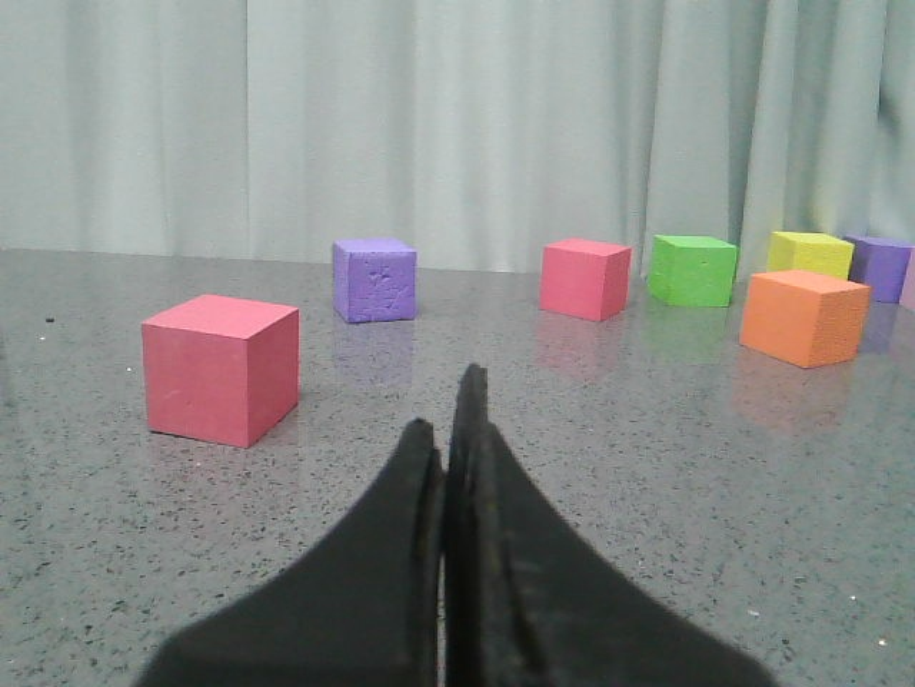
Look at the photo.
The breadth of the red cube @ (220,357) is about 0.08 metres.
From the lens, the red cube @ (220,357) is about 0.35 metres away.
